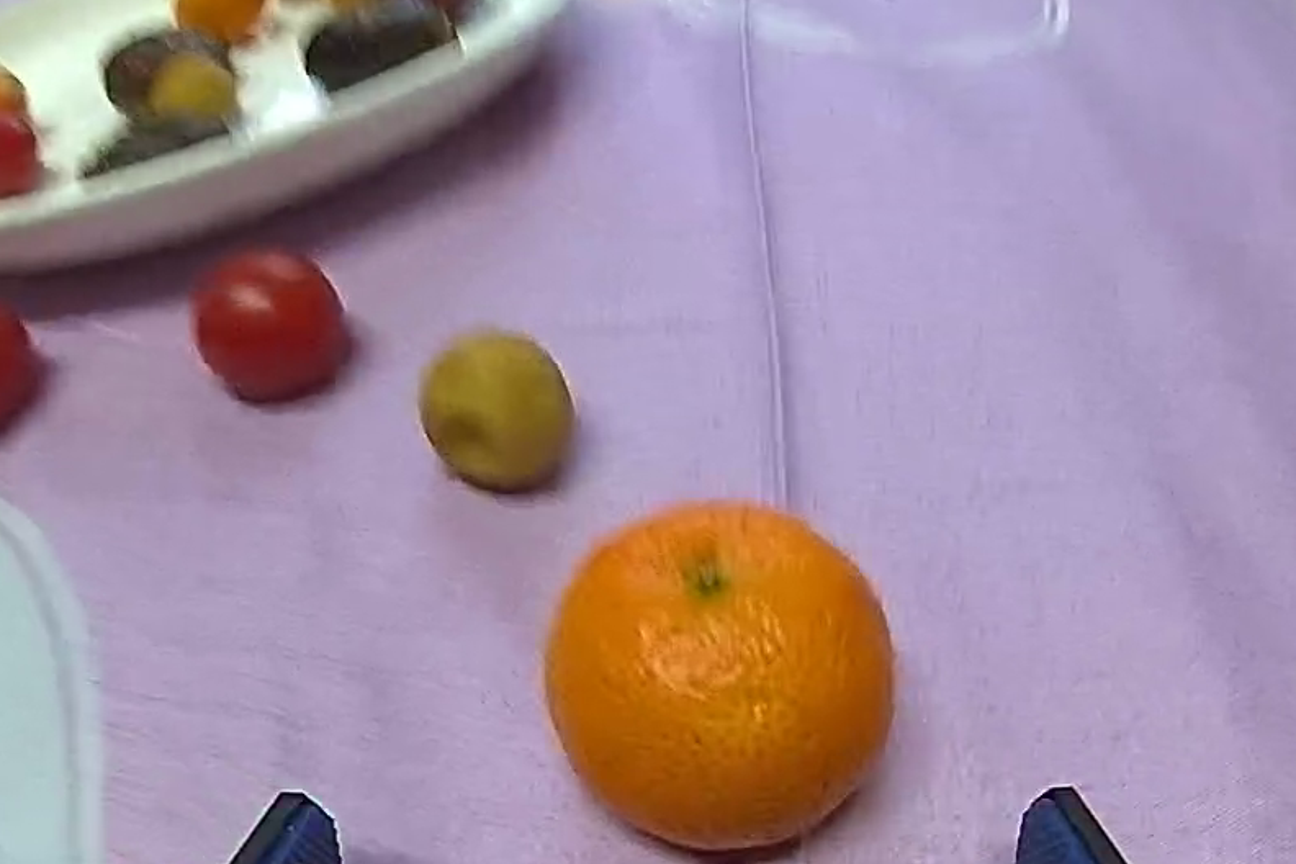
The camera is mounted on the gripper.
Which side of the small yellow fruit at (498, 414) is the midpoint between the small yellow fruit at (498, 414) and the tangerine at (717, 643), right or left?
Right
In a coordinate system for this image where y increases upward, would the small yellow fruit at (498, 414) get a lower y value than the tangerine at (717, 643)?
No
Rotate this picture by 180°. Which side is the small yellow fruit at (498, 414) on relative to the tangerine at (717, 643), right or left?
Right
